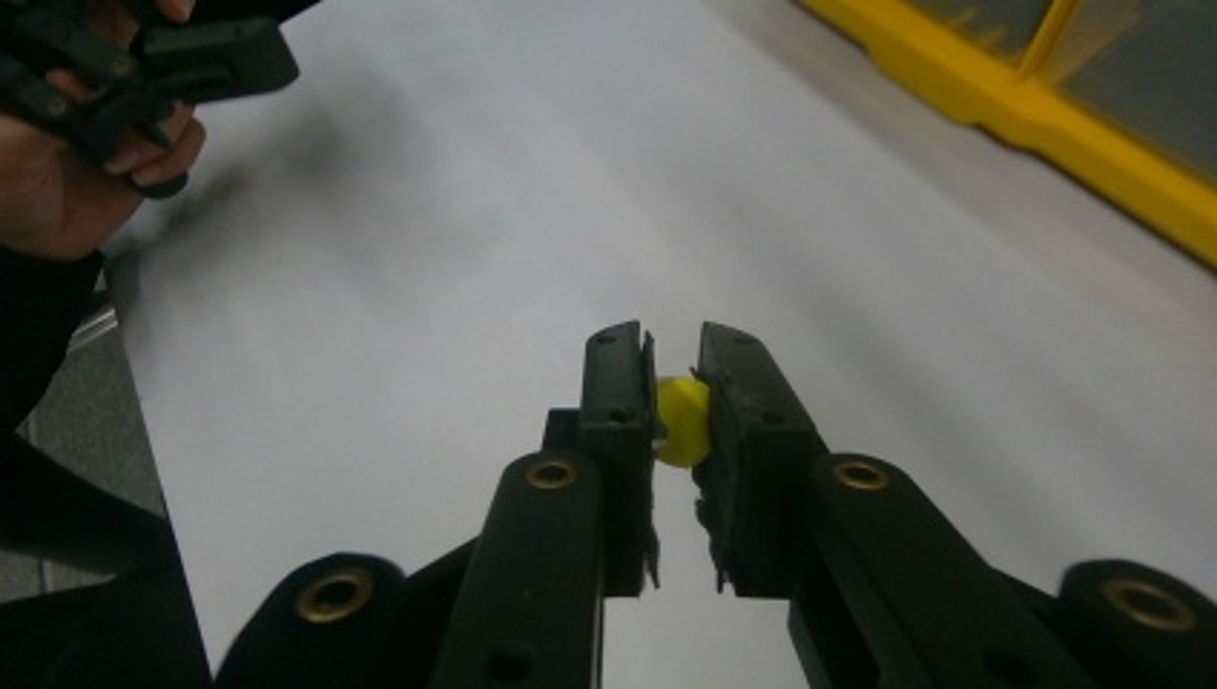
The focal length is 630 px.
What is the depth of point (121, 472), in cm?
103.5
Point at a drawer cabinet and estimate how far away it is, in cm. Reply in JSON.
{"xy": [1006, 99], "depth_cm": 24.1}
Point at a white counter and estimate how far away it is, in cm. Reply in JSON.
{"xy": [431, 259], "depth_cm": 29.5}
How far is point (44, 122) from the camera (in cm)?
20.4
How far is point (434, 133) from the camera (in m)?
0.330
